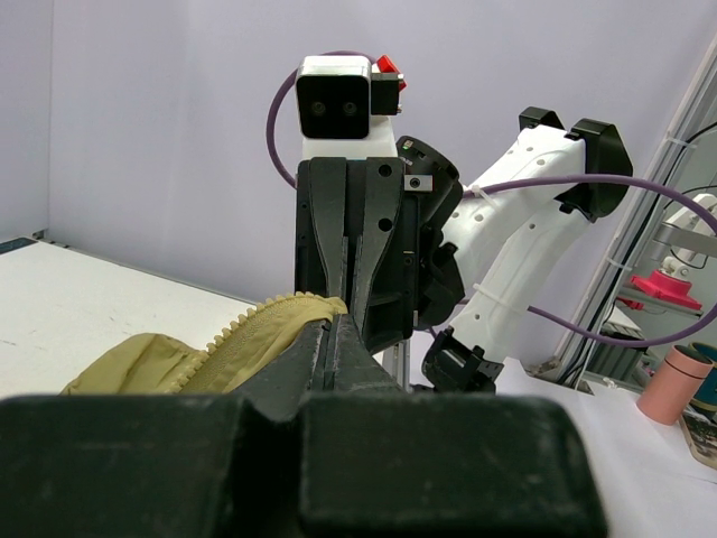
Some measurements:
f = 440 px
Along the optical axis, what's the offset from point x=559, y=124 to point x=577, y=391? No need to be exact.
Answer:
36 cm.
